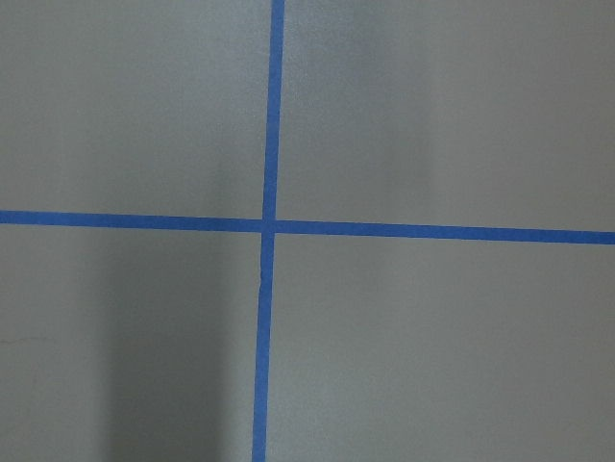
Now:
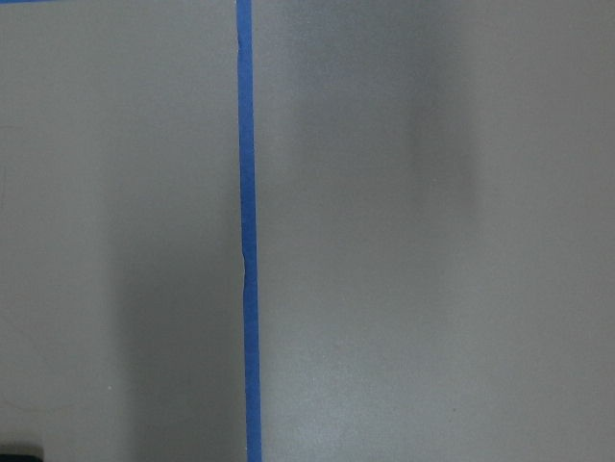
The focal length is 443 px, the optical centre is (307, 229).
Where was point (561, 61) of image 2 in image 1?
[528, 309]
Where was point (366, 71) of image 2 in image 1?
[369, 308]
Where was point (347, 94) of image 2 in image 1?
[351, 326]
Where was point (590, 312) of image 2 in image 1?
out of view
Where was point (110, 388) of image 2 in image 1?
out of view
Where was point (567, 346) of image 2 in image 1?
out of view
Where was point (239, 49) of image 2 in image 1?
[261, 282]
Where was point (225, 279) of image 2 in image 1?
out of view
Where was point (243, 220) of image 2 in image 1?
[254, 432]
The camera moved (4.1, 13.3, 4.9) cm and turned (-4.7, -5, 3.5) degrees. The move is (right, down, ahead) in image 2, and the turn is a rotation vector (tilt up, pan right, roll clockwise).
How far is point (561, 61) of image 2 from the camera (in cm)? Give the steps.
Match in image 1: (528, 309)
Lens distortion: small
Corrected for the turn = (528, 309) rotated by (4.7, 5, -3.5) degrees = (580, 260)
Parallax in y = 260 - 61 = 199 px
Pixels from centre = 260 - 229 = 31 px
Depth = (focal length * move down - pixels from centre * move ahead) / parallax = (443 * 13.3 - 31 * 4.9) / 199 = (5891.9 - 151.9) / 199 = 5740 / 199 = 28.8 cm
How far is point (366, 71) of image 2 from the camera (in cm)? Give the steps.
Match in image 1: (369, 308)
Lens distortion: small
Corrected for the turn = (369, 308) rotated by (4.7, 5, -3.5) degrees = (412, 267)
Parallax in y = 267 - 71 = 196 px
Pixels from centre = 267 - 229 = 38 px
Depth = (focal length * move down - pixels from centre * move ahead) / parallax = (443 * 13.3 - 38 * 4.9) / 196 = (5891.9 - 186.2) / 196 = 5705.7 / 196 = 29.1 cm
